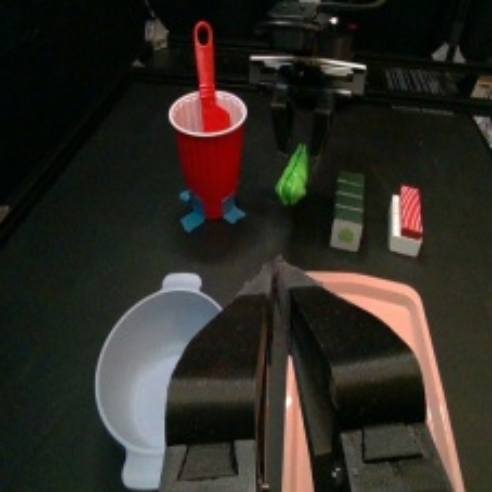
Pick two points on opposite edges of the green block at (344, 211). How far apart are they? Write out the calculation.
True span ≈ 3.9 cm
Edges: (335, 210), (363, 213)
Span in pixels = √((363 − 335)² + (213 − 210)²) = 28 px
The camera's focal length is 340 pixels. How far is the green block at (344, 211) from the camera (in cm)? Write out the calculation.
Distance = focal length × true span ÷ span in pixels = 340 × 3.9 ÷ 28 = 47.4 cm
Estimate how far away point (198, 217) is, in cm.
52.8
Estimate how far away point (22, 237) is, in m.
0.496
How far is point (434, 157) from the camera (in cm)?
64.6
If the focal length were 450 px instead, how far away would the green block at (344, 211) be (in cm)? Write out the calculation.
Distance = focal length × true span ÷ span in pixels = 450 × 3.9 ÷ 28 = 62.7 cm
